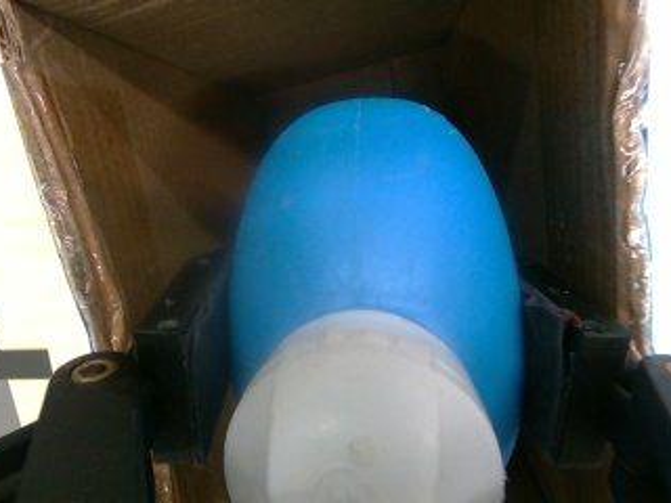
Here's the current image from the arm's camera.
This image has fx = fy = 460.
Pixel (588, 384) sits 0.070 meters from the camera.
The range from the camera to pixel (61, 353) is 0.300 meters.
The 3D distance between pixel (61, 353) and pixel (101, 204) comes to 0.265 meters.
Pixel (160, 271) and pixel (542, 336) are 0.079 meters apart.
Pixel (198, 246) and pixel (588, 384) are 0.101 meters apart.
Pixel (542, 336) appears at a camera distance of 0.078 meters.
